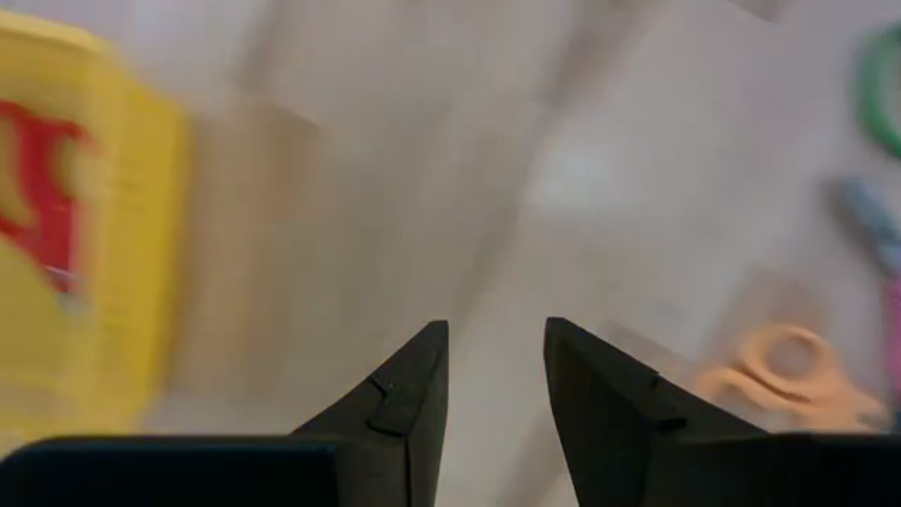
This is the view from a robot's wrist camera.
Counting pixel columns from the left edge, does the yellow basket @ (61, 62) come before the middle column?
Yes
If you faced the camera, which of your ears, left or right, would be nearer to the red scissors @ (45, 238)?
Right
